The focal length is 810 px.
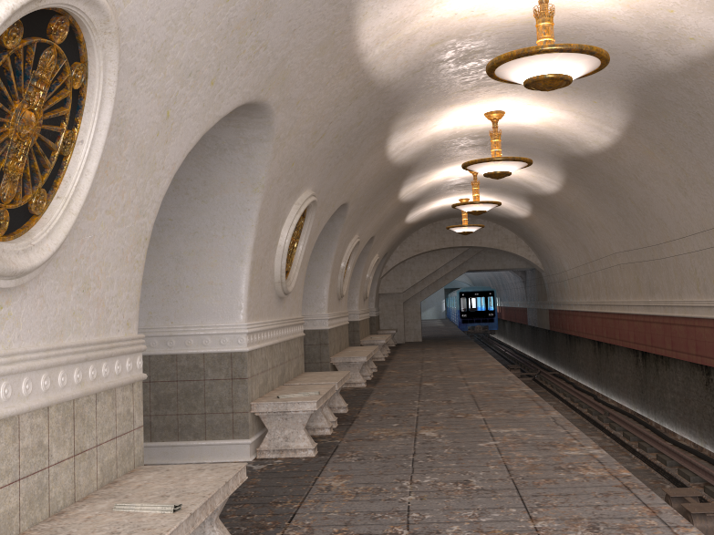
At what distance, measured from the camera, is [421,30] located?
7.19m

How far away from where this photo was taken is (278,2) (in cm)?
488

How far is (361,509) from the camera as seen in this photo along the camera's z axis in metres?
5.39

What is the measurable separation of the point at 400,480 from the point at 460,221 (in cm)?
1998

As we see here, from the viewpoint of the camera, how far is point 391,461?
6970 mm

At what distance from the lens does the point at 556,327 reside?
2476 cm

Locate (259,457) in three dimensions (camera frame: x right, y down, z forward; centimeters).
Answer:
(-88, 171, 740)

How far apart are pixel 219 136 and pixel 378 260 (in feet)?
52.3

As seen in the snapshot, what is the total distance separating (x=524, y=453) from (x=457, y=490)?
147 cm

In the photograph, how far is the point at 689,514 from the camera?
803 centimetres

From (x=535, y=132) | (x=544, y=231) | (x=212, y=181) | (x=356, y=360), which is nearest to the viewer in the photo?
(x=212, y=181)

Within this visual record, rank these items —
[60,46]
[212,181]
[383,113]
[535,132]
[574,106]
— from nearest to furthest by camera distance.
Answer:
[60,46], [212,181], [383,113], [574,106], [535,132]

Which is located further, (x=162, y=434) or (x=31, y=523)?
(x=162, y=434)

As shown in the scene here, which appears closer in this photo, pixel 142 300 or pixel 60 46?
pixel 60 46

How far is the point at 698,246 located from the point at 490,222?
1456 centimetres

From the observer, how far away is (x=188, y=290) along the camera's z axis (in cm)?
743

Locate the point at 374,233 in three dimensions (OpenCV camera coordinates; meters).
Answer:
(0.38, -0.74, 17.67)

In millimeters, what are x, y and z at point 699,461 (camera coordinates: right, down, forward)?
(4798, 2719, 11209)

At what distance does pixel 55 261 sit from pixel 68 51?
901 millimetres

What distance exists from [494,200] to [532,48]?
14800mm

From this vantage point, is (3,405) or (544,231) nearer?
(3,405)

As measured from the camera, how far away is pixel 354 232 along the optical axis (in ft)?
47.4

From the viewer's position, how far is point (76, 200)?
3.51 meters
